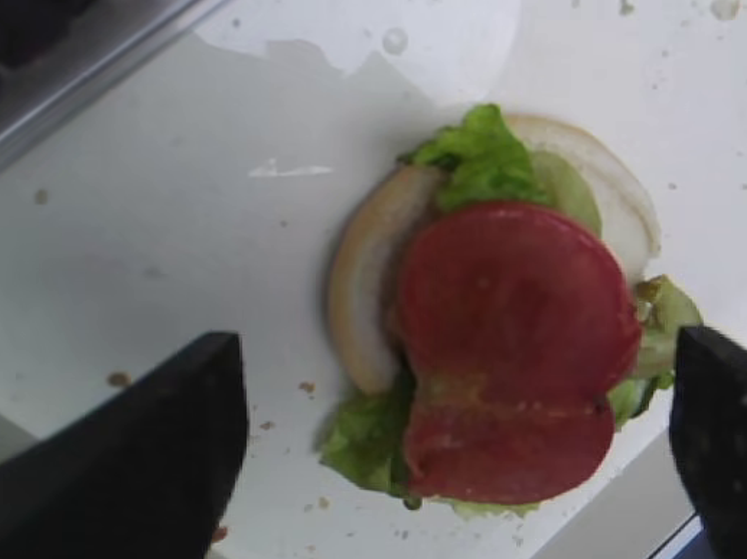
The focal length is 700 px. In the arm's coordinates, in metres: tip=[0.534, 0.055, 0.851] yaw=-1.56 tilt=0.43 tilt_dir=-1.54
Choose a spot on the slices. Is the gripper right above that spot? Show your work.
Slices: at (512, 366)
Spot straight below the gripper: (387, 291)
Offset right in the image ≈ 0.021 m
Offset up in the image ≈ -0.014 m
Image right, in the arm's axes = (cos(yaw), sin(yaw)) = (cos(-1.56), sin(-1.56)) = (0.011, -1.000)
Image up, in the arm's axes = (-sin(yaw), cos(yaw)) = (1.000, 0.011)
Move = offset right × image right + offset up × image up = 0.021 × (0.011, -1.000) + (-0.014) × (1.000, 0.011) = (-0.014, -0.021) m
Goal = tip + move = (0.534, 0.055) + (-0.014, -0.021) = (0.520, 0.034) m
Distance to move = √((-0.014)² + (-0.021)²) = 0.025 m
Lined up (within 0.02 m)? 0.025 ≥ 0.02, so no
